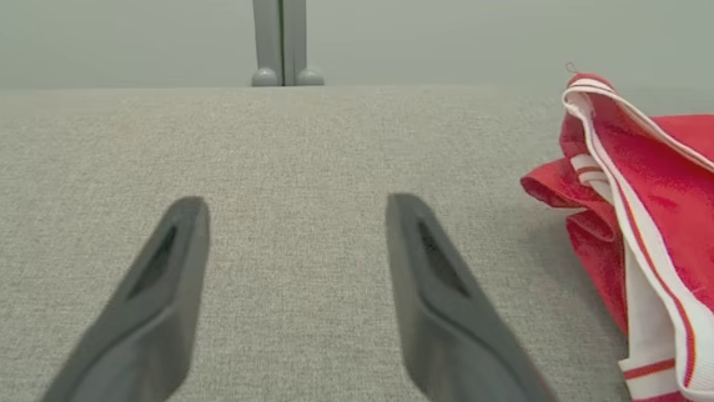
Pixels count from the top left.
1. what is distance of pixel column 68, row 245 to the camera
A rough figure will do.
That's 34 centimeters.
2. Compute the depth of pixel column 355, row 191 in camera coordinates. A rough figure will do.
Depth: 39 centimeters.
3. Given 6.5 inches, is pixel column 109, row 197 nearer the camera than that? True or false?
False
